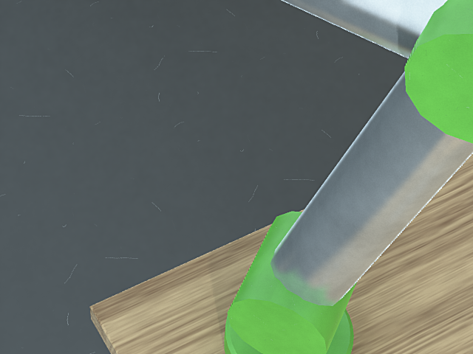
- Tell me: the point at 467,212 or the point at 345,172, which is nearer the camera?
- The point at 345,172.
- Relative to the camera, is the point at 150,18 farther off than the point at 335,316? Yes or no?
- Yes.
- Between the point at 72,61 and the point at 360,273, which is further from where the shot was taken?
- The point at 72,61.
